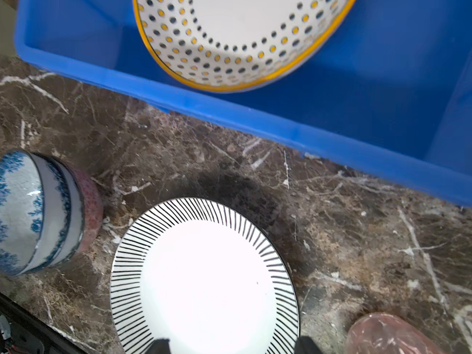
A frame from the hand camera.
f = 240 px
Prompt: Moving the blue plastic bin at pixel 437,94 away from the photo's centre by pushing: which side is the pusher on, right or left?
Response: Left

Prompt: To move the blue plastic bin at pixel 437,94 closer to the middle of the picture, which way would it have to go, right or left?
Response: Left

